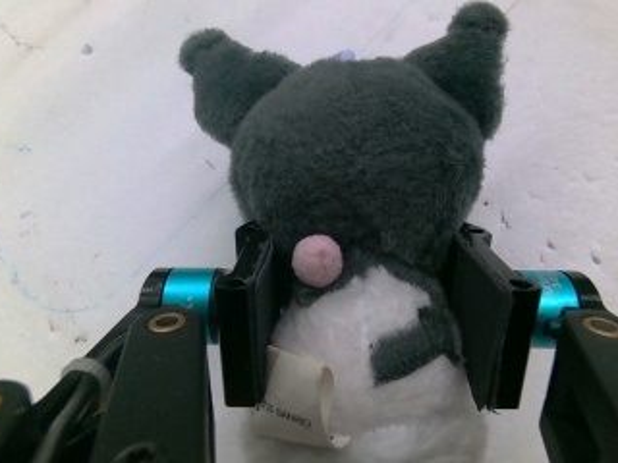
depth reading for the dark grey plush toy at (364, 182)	8.3 centimetres
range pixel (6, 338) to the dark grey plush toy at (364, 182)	16.5 centimetres
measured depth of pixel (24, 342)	16.6 centimetres
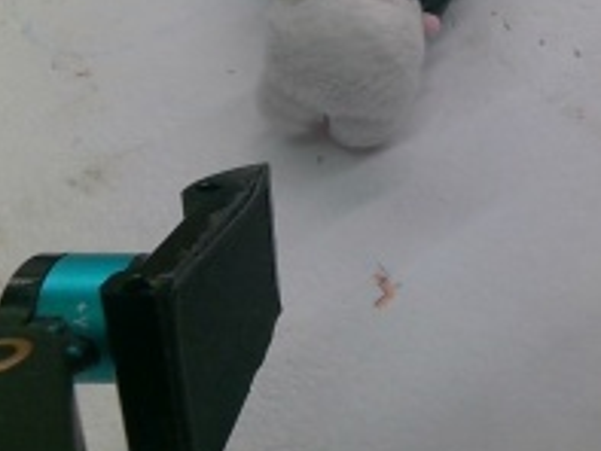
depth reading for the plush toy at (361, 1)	18.2 centimetres
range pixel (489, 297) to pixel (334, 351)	4.5 centimetres
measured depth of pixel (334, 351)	17.9 centimetres
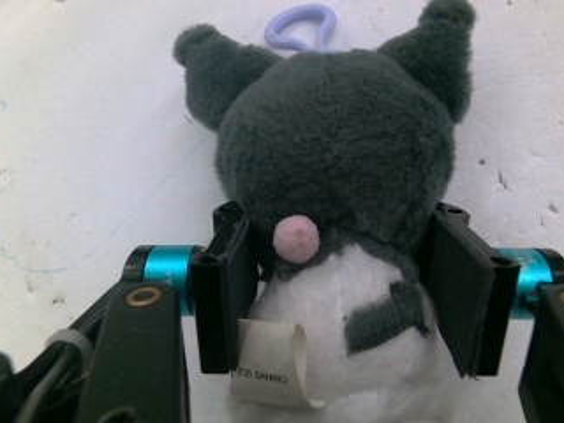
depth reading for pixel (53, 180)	16.2 centimetres
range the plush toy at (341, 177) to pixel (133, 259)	4.7 centimetres
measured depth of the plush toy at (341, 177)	7.6 centimetres
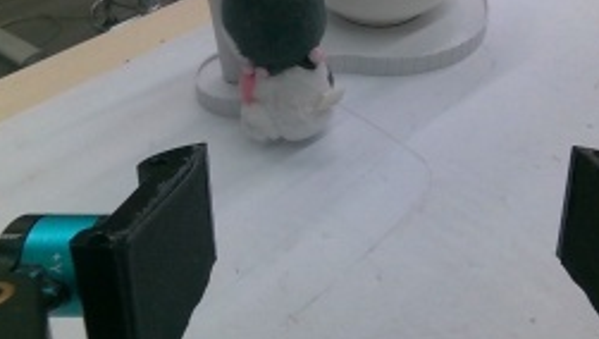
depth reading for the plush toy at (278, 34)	27.4 centimetres
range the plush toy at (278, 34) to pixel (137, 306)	22.1 centimetres
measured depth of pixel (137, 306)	7.3 centimetres
